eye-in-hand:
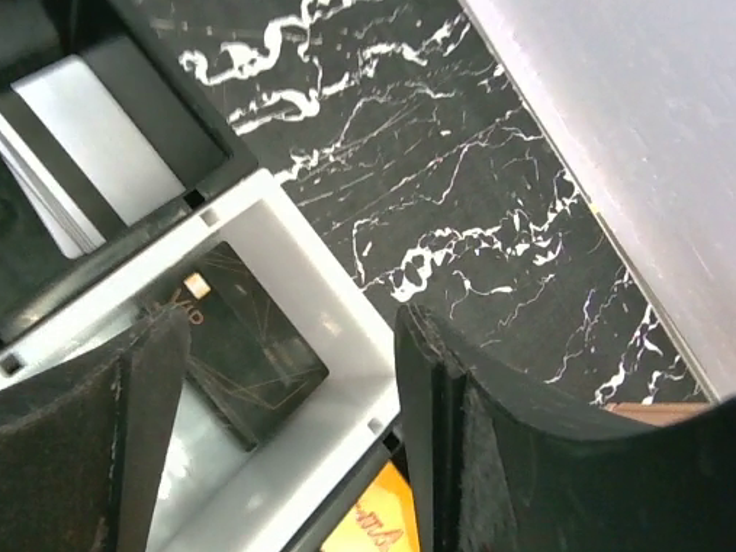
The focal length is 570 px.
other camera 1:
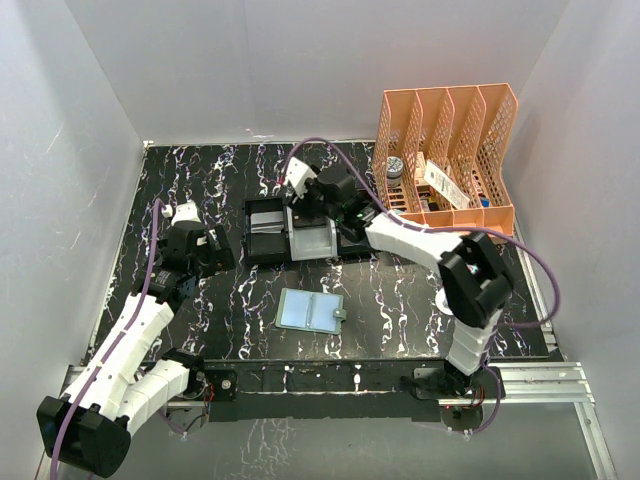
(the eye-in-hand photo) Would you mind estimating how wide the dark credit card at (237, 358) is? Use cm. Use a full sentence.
The width of the dark credit card at (237, 358) is 7.5 centimetres.
